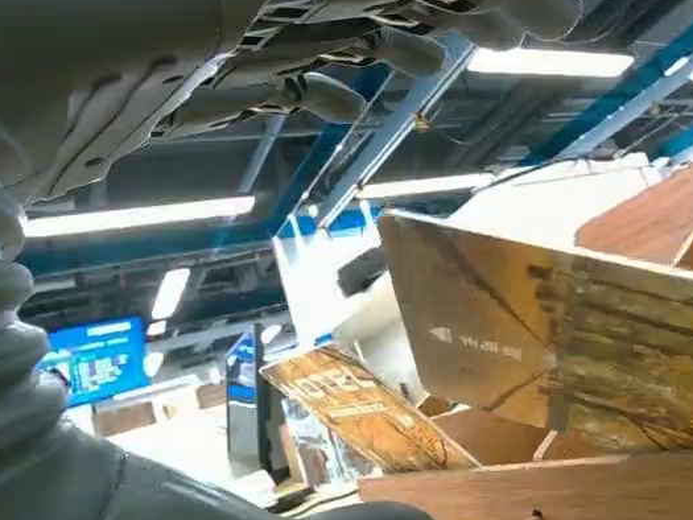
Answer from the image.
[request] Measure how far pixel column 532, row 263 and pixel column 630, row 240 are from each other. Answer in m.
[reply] About 0.19m
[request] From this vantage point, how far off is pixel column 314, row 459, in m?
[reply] About 0.84m
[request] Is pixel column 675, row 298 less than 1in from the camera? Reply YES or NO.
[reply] NO
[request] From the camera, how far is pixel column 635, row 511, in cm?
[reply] About 9cm
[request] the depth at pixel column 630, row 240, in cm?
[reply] About 22cm
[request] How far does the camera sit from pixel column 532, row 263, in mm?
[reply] About 62mm
